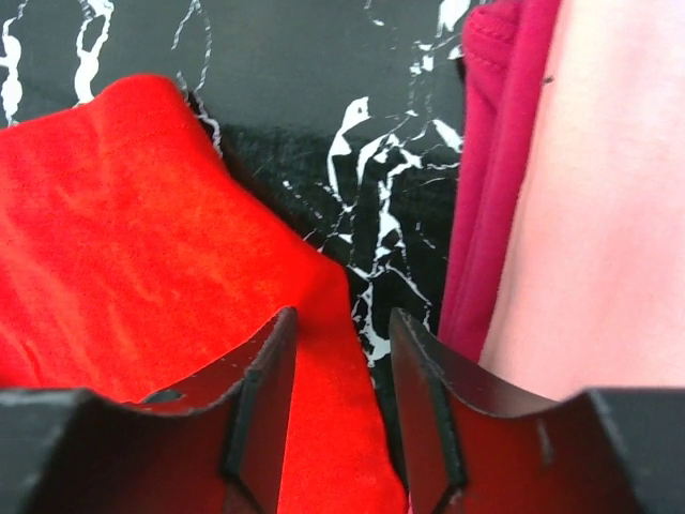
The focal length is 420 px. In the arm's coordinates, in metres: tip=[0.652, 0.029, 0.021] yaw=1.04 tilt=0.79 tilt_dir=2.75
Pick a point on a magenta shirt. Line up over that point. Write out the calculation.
Magenta shirt: at (492, 161)
Where the gripper would land: (342, 315)
Offset right in the picture ≈ 0.049 m
Offset up in the picture ≈ 0.052 m
Picture right, in the arm's axes = (cos(yaw), sin(yaw)) = (cos(1.04), sin(1.04)) = (0.506, 0.862)
Picture up, in the arm's axes = (-sin(yaw), cos(yaw)) = (-0.862, 0.506)
Move = offset right · picture right + offset up · picture up = 0.049 · (0.506, 0.862) + 0.052 · (-0.862, 0.506) = (-0.020, 0.069) m
New position = tip + move = (0.652, 0.029) + (-0.020, 0.069) = (0.632, 0.098) m
Distance to move = √((-0.020)² + 0.069²) = 0.072 m
Lined up before moving (within 0.02 m)? 0.072 ≥ 0.02, so no
